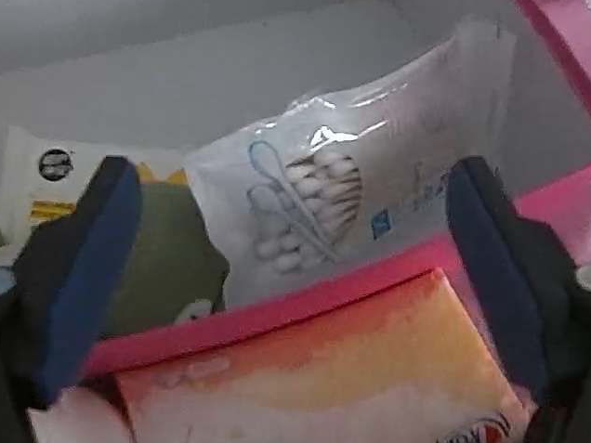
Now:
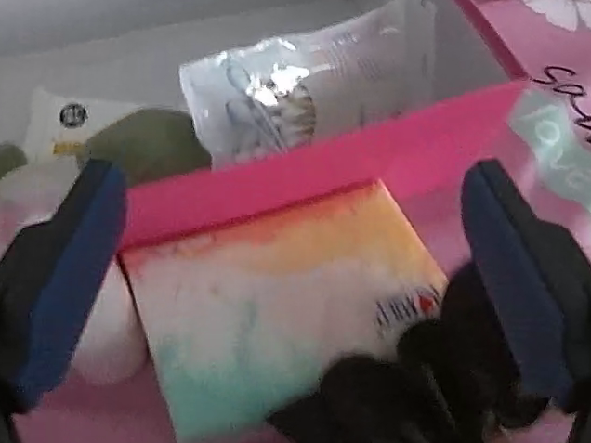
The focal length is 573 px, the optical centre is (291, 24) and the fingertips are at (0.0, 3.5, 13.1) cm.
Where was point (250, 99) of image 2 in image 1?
[279, 183]
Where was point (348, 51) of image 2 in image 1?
[404, 100]
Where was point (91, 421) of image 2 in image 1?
out of view
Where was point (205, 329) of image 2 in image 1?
out of view
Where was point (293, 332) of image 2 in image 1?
out of view
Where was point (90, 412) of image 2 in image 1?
out of view
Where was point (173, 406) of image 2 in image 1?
out of view
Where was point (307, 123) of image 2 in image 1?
[349, 200]
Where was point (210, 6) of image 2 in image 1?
[222, 14]
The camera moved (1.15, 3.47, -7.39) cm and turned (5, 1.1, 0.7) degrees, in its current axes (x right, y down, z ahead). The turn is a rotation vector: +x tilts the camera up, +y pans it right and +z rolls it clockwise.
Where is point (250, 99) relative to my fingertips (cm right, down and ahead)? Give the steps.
In image 1: (279, 183)
Lens distortion: small
Corrected for the turn = (279, 183) rotated by (-5, -1.1, -0.7) degrees = (270, 239)
Parallax in y = 239 - 99 = 140 px
Pixels from centre = 239 - 24 = 215 px
Depth = (focal length * move down - pixels from centre * move ahead) / parallax = (573 * 3.47 - 215 * (-7.39)) / 140 = (1988.31 - (-1588.85)) / 140 = 3577.16 / 140 = 25.6 cm
Right of the camera = (x - centre x) * depth / focal length = (250 - 291) * 25.6 / 573 = -1.8 cm
Down from the camera = (y - centre y) * depth / focal length = (99 - 24) * 25.6 / 573 = 3.4 cm
From the fingertips = (right, down, depth) - fingertips = (-1.8, 3.4, 25.6) - (0.0, 3.5, 13.1) = (-1.8, -0.1, 12.5) cm
Would closing now pinch that exact spot? no
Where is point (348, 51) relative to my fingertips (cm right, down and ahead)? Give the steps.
In image 1: (404, 100)
Lens distortion: small
Corrected for the turn = (404, 100) rotated by (-5, -1.1, -0.7) degrees = (395, 150)
Parallax in y = 150 - 51 = 99 px
Pixels from centre = 150 - 24 = 126 px
Depth = (focal length * move down - pixels from centre * move ahead) / parallax = (573 * 3.47 - 126 * (-7.39)) / 99 = (1988.31 - (-931.14)) / 99 = 2919.45 / 99 = 29.5 cm
Right of the camera = (x - centre x) * depth / focal length = (348 - 291) * 29.5 / 573 = 2.9 cm
Down from the camera = (y - centre y) * depth / focal length = (51 - 24) * 29.5 / 573 = 1.4 cm
From the fingertips = (right, down, depth) - fingertips = (2.9, 1.4, 29.5) - (0.0, 3.5, 13.1) = (2.9, -2.1, 16.4) cm
Would closing now pinch that exact spot? no
